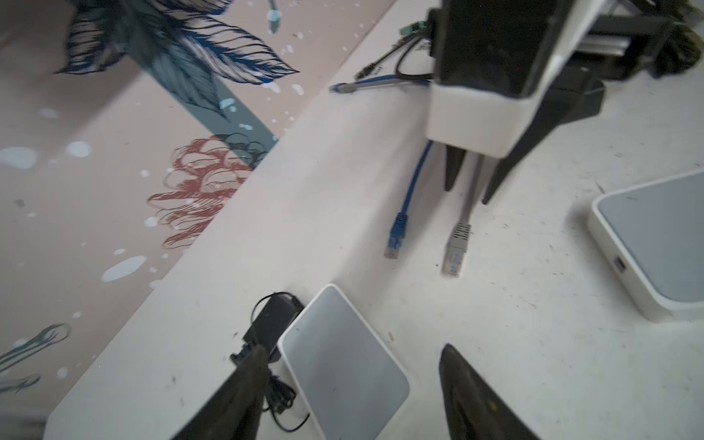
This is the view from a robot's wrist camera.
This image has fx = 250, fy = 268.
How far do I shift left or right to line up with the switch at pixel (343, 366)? left: 3 millimetres
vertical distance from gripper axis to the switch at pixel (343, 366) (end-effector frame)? down: 87 millimetres
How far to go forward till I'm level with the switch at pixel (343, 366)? 55 millimetres
